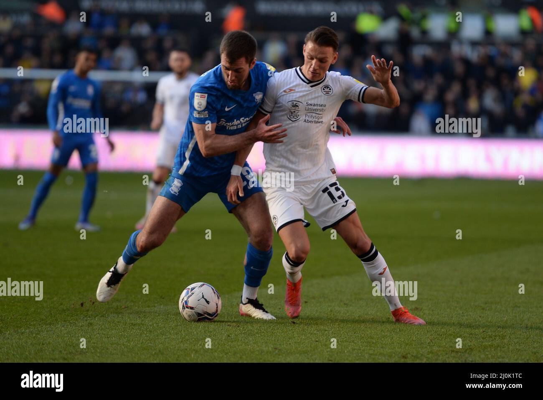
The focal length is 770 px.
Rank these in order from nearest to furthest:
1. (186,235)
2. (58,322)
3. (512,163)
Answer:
(58,322) → (186,235) → (512,163)

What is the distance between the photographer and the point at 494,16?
26.8 metres

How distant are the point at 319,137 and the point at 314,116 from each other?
0.58 ft

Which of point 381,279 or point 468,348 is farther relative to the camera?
point 381,279

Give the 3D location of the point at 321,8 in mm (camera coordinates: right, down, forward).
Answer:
(1726, -6568, 26547)

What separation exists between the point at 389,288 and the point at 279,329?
925 millimetres

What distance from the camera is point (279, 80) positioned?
5.96 metres

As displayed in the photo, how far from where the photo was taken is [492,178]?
2073 centimetres

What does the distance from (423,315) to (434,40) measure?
803 inches

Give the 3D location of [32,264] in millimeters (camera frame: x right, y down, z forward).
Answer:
(-2573, 690, 8328)

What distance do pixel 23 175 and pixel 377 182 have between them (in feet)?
30.4

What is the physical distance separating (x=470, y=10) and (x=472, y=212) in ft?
46.2

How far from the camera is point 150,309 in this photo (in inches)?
245

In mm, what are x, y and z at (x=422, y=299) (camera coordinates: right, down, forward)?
(1342, 879, 6859)

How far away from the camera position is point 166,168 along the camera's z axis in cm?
1124

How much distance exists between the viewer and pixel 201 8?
26.6 metres

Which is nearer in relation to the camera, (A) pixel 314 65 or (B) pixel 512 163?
(A) pixel 314 65

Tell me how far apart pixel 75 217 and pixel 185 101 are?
3.08m

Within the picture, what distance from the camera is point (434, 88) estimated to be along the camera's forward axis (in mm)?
23047

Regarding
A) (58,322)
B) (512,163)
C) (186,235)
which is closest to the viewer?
(58,322)

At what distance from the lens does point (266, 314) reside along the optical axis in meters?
5.98

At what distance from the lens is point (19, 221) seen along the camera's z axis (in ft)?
40.0
